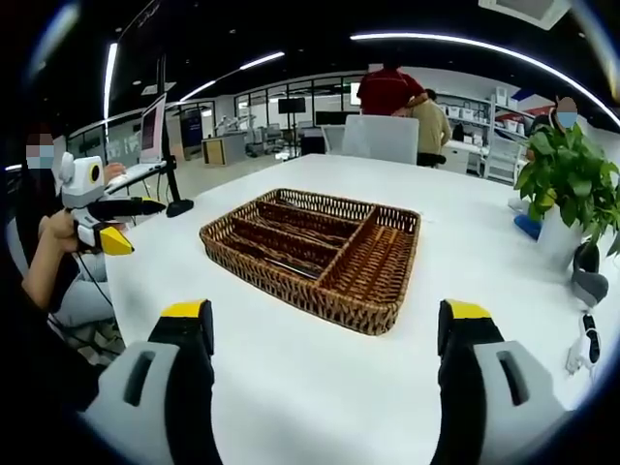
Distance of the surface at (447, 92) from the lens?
Approx. 330 centimeters.

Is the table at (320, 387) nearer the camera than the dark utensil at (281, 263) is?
Yes.

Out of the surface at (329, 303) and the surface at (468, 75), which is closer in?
The surface at (329, 303).

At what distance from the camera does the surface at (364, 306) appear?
Approx. 20 centimeters.

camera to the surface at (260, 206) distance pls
Approx. 46 centimeters.

